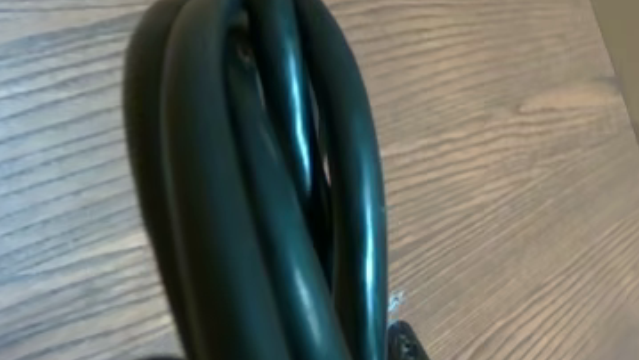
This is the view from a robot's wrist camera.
Estimate the extra distance from the camera to pixel column 611, row 49 compared with pixel column 579, row 293. Report lengths in metres. Tell me briefly.
0.148 metres more distance.
From the camera, how far is pixel column 385, row 24 in metres? Tell me briefly.
Approximately 0.455 metres.
depth of pixel column 513, row 65
Report lengths in metres. Tell me briefly.
0.561 metres.
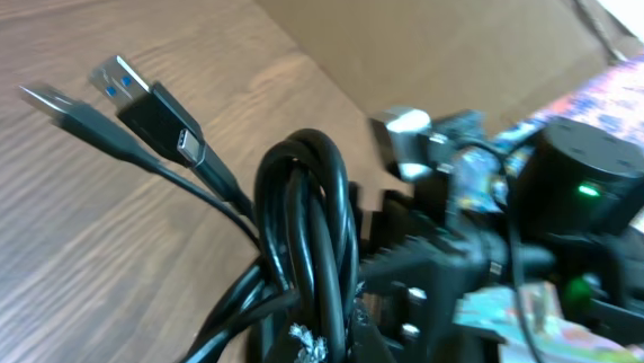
Estimate the extra distance from the camera to pixel column 602, row 321 compared with pixel column 432, row 351. Report lengths in metres. Tell me briefly.
0.044 metres more distance.
From the camera, how far is pixel column 625, row 147 in metres? Tell me briefly.
Approximately 0.219 metres.
depth of pixel column 354, row 46
Report lengths in metres. Tell me briefly.
0.758 metres.
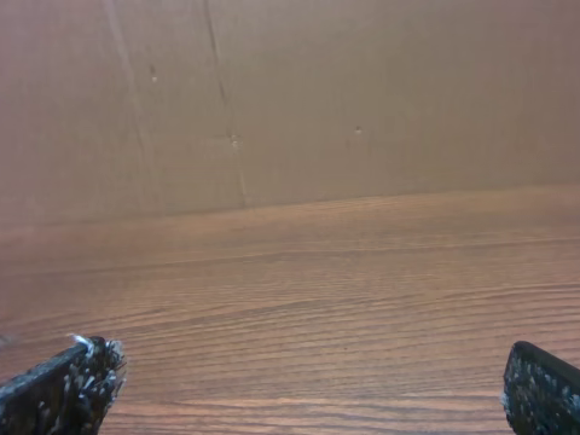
Estimate the extra distance from the camera to pixel column 15, row 173 compared with pixel column 422, row 38. Report lengths in metres. Tell me briefly.
0.173 metres more distance.
From the camera, how far is pixel column 133, row 357 in metres? Tell me briefly.
Approximately 0.374 metres.
depth of pixel column 19, row 288
Report lengths in metres. Tell me briefly.
0.526 metres.
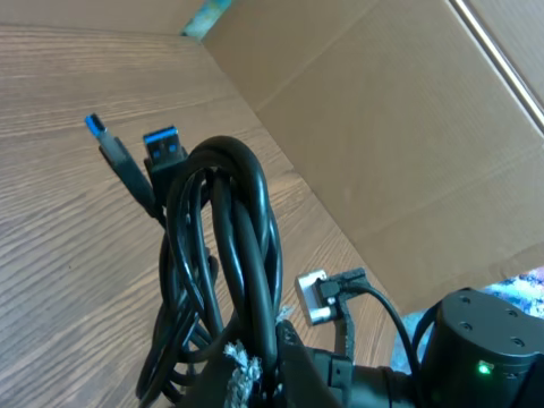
From the camera, how far is pixel column 376, row 128 in metres? Tell me briefly.
Approximately 0.744 metres.
depth of pixel column 59, row 19
Report lengths in metres. Tell me briefly.
0.534 metres.
